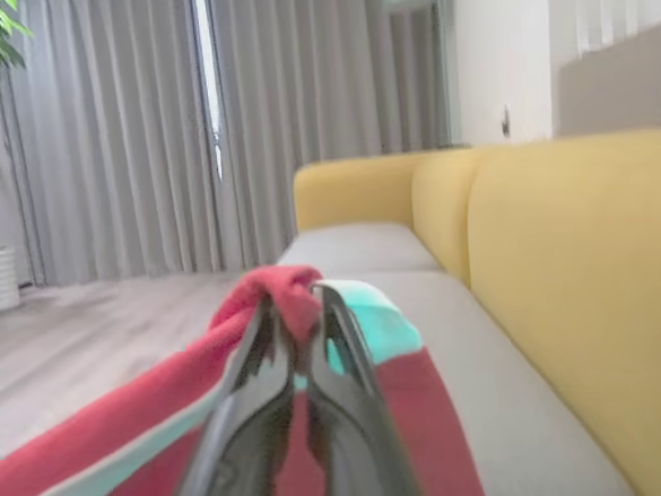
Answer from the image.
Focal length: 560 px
Euclidean the point at x=426, y=118–the point at x=521, y=9 (m) = 1.66
depth of the point at x=359, y=162 (m) = 2.82
the point at x=50, y=310 range from camera (m) = 3.04
the point at x=140, y=61 to the point at x=608, y=389 depth separation (m) = 2.87
depth reading for the point at x=426, y=118 (m) = 3.55
closer one (the point at x=84, y=172, the point at x=521, y=9) = point at x=521, y=9
Euclidean the point at x=84, y=172–the point at x=608, y=389 (m) = 3.65
the point at x=50, y=310 to the point at x=140, y=61 dist (m) = 1.68
